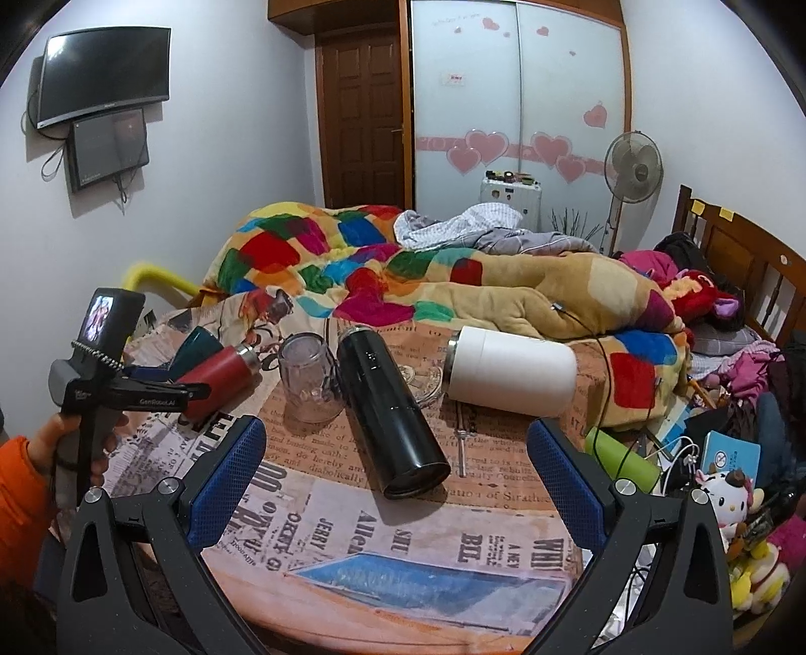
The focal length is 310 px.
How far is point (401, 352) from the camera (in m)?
0.549
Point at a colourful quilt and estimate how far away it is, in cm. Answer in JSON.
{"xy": [403, 272], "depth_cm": 80.6}
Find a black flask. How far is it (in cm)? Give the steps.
Location: (391, 408)
Endpoints: (358, 427), (414, 398)
Apparent size = sqrt((414 - 358)**2 + (427 - 398)**2) = 63 px
Real size ~ 5.9 cm
Depth = focal length * real size / apparent size = 310 * 5.9 / 63 = 29.0 cm
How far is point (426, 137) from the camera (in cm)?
177.6
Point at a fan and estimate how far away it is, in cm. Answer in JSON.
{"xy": [632, 169], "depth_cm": 109.8}
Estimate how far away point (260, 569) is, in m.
0.201
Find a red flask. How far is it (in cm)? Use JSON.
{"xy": [217, 376], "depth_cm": 34.4}
